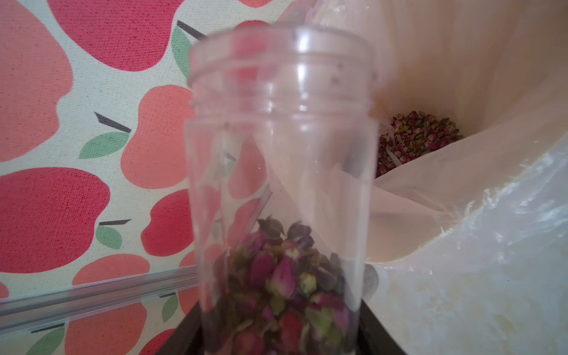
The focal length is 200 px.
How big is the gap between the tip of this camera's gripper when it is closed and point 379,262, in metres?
0.084

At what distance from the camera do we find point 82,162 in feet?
0.954

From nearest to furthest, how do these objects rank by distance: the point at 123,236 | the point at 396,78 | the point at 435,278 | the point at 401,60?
the point at 401,60 → the point at 396,78 → the point at 435,278 → the point at 123,236

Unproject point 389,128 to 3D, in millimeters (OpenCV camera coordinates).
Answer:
(197, -77, 356)

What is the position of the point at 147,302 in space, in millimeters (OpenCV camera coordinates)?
(-323, 293, 482)

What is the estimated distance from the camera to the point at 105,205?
33.8cm

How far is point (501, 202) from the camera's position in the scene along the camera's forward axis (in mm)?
108

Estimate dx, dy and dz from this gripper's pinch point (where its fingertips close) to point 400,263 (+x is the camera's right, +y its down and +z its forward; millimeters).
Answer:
(80, 6, 38)

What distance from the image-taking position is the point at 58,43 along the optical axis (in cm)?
22.5

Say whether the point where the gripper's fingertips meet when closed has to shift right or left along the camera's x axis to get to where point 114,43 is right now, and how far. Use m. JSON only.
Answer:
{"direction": "left", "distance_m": 0.211}

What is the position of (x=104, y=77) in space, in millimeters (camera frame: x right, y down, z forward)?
(-232, -119, 261)

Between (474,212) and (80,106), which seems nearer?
(474,212)

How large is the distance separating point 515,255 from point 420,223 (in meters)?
0.047

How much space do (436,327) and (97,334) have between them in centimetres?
61.8

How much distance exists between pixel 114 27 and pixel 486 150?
1.267ft

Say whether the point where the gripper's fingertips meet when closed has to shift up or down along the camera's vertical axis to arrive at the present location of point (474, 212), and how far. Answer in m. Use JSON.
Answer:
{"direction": "up", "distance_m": 0.030}

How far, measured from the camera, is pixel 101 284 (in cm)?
40.7

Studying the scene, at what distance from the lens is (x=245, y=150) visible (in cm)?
9.2

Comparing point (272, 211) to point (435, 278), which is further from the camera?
point (435, 278)

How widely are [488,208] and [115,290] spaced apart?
0.604m

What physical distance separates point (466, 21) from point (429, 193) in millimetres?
141

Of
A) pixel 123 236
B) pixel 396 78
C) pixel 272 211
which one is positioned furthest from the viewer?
pixel 123 236

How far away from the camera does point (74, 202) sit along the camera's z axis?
1.014 feet

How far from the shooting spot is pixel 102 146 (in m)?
0.296

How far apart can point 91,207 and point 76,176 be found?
58 millimetres

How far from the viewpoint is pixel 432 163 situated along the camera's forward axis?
0.492 feet

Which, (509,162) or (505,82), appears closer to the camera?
(509,162)
